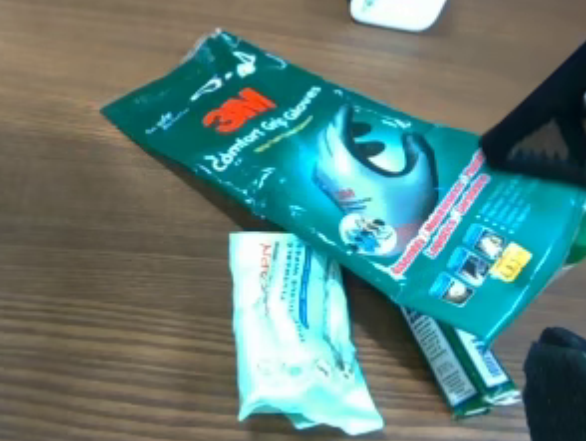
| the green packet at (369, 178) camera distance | 40.3 cm |
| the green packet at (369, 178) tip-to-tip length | 29.3 cm |
